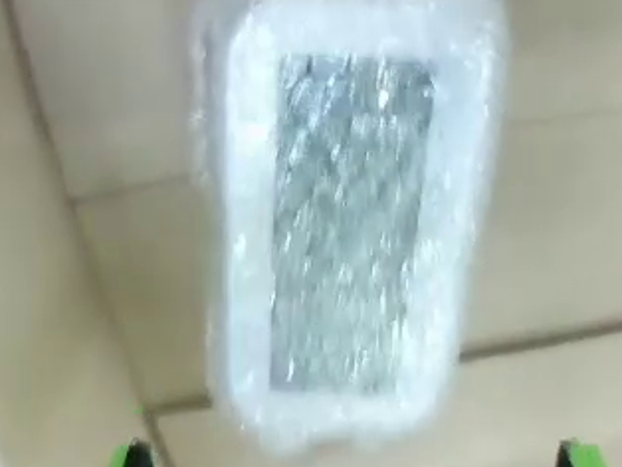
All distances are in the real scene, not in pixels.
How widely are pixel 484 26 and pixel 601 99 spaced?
85mm

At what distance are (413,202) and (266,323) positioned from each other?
5.6 centimetres

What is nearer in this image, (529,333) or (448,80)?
(448,80)

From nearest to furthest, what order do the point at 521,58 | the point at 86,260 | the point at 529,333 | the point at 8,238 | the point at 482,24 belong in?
the point at 482,24 < the point at 8,238 < the point at 521,58 < the point at 86,260 < the point at 529,333

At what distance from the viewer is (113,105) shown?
236 millimetres

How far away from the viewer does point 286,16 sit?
0.563 feet

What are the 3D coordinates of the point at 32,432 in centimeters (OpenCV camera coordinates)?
(-8.1, 5.7, 19.2)

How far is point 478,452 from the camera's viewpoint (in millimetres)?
301

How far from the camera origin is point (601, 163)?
24.8 cm

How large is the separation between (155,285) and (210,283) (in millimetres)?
21

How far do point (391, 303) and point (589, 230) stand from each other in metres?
0.097

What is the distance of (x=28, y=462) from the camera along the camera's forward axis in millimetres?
186

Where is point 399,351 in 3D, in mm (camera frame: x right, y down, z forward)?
(27, 36, 219)

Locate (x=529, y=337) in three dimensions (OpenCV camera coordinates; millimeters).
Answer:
(88, 41, 278)

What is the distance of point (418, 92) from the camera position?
18.2 centimetres

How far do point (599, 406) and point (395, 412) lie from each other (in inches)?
4.62

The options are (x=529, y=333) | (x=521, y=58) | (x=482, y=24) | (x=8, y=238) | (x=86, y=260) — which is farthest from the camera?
(x=529, y=333)

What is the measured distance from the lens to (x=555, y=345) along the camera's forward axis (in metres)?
0.279

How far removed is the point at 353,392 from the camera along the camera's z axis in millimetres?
225

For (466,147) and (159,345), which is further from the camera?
(159,345)

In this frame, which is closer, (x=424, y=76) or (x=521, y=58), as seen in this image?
(x=424, y=76)

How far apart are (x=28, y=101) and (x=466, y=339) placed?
18.5cm

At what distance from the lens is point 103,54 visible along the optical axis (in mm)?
228
